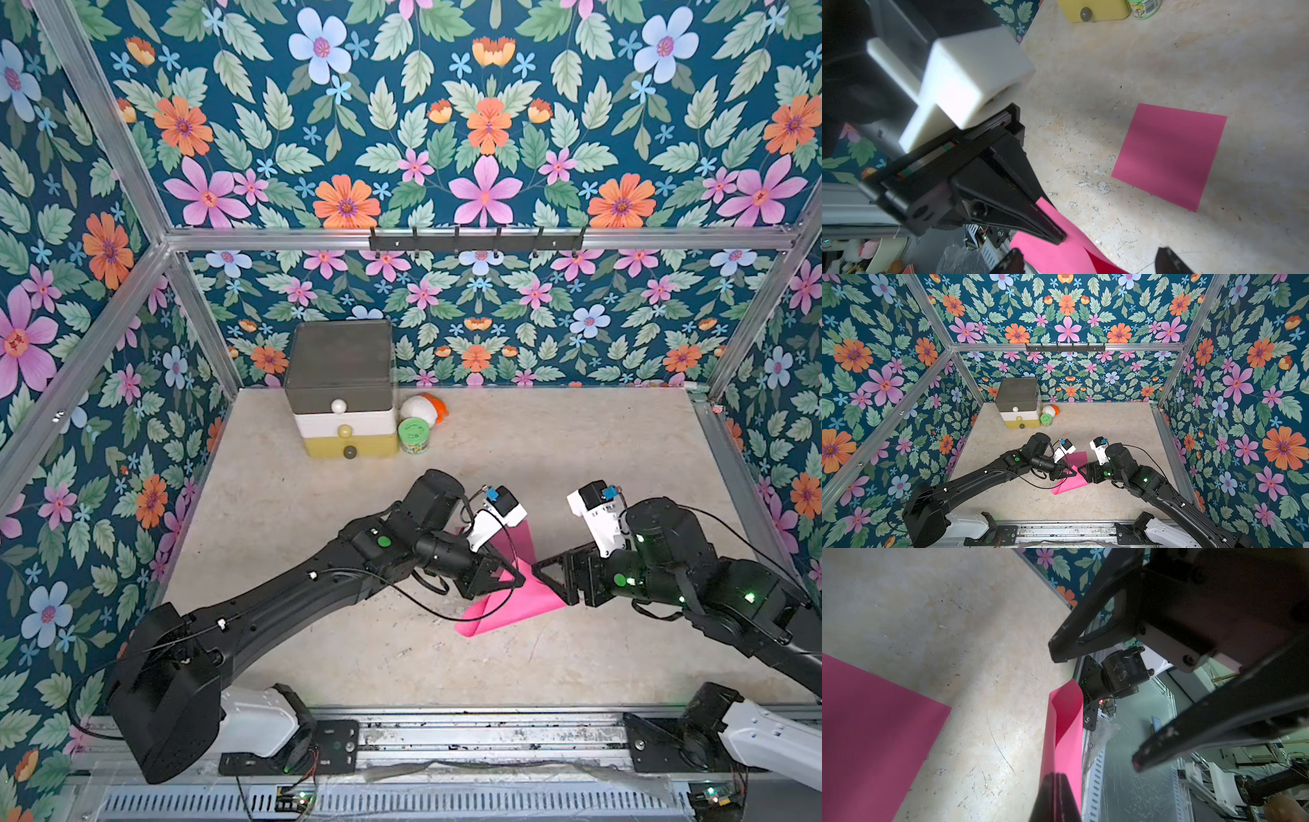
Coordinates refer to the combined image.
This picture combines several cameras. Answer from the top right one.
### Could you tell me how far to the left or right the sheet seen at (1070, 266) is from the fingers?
1.1 centimetres to the left

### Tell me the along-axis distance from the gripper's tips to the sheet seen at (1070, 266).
roughly 1.7 centimetres

